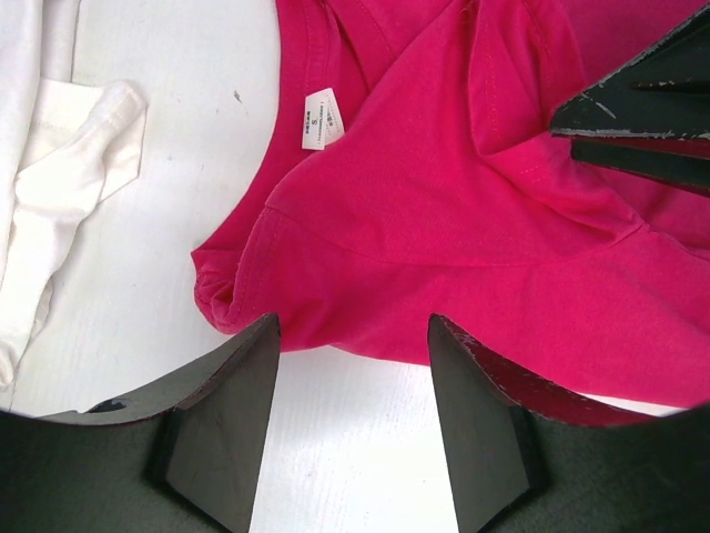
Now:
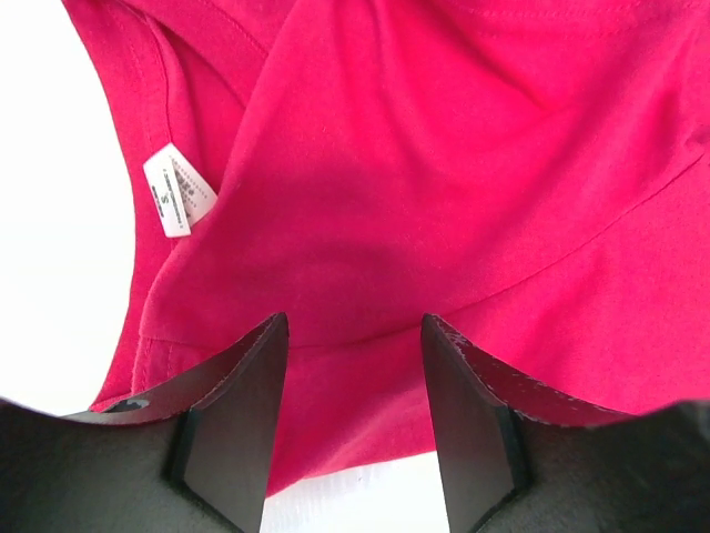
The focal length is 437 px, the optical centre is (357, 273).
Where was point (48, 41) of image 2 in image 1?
out of view
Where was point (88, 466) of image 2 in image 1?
on the gripper
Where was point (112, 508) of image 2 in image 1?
on the gripper
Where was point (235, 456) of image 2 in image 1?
on the gripper
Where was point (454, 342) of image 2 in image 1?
on the gripper
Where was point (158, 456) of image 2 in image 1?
on the gripper
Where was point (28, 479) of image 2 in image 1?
on the gripper
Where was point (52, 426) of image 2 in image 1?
on the gripper
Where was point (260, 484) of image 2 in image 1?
on the gripper
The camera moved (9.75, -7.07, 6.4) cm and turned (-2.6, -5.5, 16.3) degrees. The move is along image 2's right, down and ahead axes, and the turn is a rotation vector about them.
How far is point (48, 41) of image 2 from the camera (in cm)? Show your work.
Same point in image 1: out of view, so can't triangulate
Depth: about 17.8 cm
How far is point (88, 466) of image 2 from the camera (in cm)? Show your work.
Same point in image 1: it moves with the camera, so can't triangulate
Depth: about 4.6 cm
